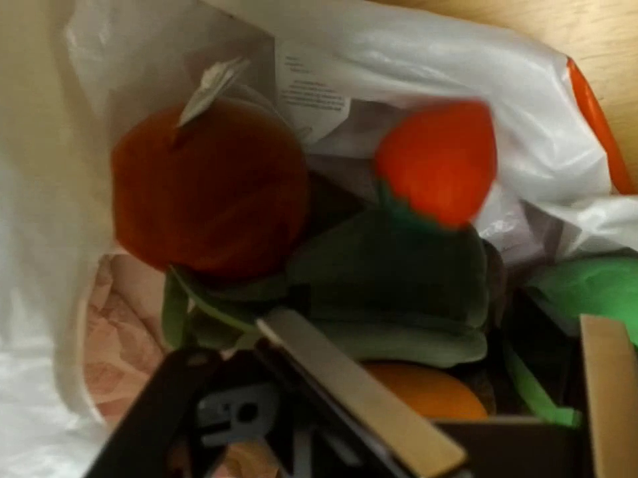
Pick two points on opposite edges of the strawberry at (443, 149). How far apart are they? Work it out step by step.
True size ≈ 4.1 cm
Edge pixels: (413, 209), (469, 100)
Size in the image = sqrt((469 - 413)^2 + (209 - 100)^2) = 123 px
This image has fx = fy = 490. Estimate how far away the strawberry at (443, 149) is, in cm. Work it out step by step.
Depth = focal length * true size / size in the image = 490 * 4.1 / 123 = 16.3 cm
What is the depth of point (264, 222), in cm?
16.4
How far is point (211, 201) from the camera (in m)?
0.15
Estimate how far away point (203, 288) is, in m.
0.16
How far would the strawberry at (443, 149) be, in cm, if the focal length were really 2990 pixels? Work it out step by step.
Depth = focal length * true size / size in the image = 2990 * 4.1 / 123 = 99.7 cm
